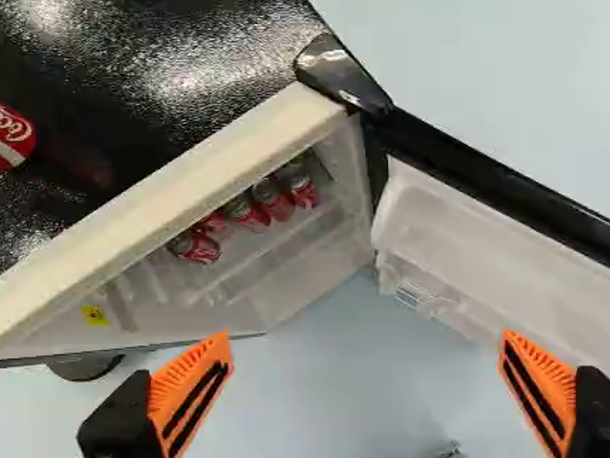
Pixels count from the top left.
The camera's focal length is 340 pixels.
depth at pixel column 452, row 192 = 31 cm
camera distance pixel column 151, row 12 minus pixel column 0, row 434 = -81 cm
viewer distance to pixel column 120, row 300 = 55 cm
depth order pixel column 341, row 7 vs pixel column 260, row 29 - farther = pixel column 341, row 7
